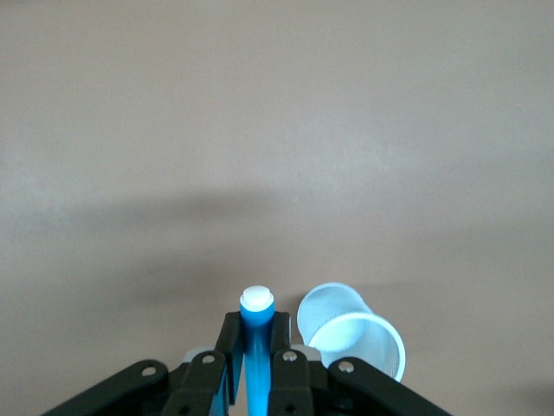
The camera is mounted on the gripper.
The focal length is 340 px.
Tell me how far into the scene the blue marker located at [255, 347] sits, measured from the camera.
16.0 centimeters
How far off is point [93, 211] from whoever took this picture?
37.2 centimeters
Guess how far point [200, 129] is from the lens.
36.9 centimeters
